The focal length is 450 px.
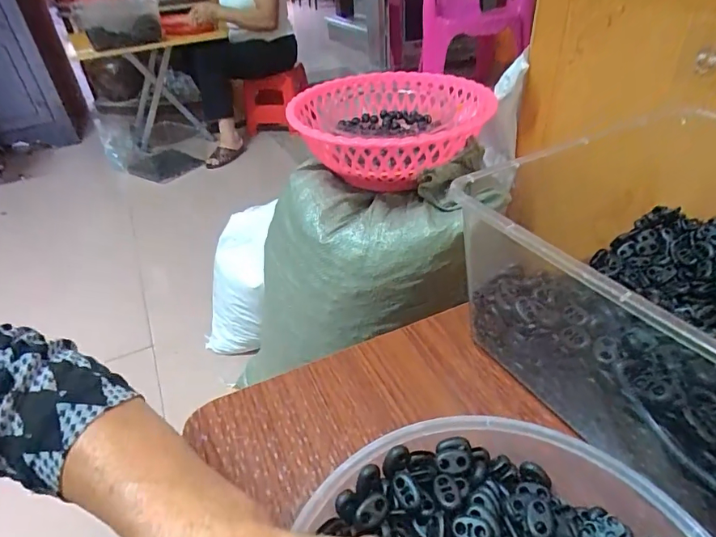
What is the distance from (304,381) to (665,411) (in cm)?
24.4

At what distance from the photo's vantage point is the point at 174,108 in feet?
7.33

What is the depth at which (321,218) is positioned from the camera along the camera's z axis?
645mm

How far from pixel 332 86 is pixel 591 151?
0.44m

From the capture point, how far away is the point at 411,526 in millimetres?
260

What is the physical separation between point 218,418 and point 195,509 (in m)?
0.15

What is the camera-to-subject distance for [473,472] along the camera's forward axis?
274 mm

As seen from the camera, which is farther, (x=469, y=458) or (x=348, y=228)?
(x=348, y=228)

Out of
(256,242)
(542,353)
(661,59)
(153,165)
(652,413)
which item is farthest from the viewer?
(153,165)

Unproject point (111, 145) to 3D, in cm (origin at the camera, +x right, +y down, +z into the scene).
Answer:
(-105.8, -52.5, 194.6)

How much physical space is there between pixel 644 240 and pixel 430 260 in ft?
0.81

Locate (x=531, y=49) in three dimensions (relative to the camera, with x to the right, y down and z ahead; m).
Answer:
(0.249, -0.314, 0.650)

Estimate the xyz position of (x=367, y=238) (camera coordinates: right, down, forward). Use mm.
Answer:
(13, -41, 619)

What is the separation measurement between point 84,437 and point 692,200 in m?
0.61

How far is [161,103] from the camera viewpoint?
235.2cm

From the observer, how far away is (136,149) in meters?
2.05

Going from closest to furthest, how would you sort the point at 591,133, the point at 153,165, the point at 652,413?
the point at 652,413 → the point at 591,133 → the point at 153,165

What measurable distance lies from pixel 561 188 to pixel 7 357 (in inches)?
29.91

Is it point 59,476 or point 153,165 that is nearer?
point 59,476

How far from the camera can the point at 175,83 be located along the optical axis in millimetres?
2509

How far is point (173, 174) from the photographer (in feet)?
6.63

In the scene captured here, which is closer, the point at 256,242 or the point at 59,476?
the point at 59,476

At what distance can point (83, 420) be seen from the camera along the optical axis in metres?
0.24
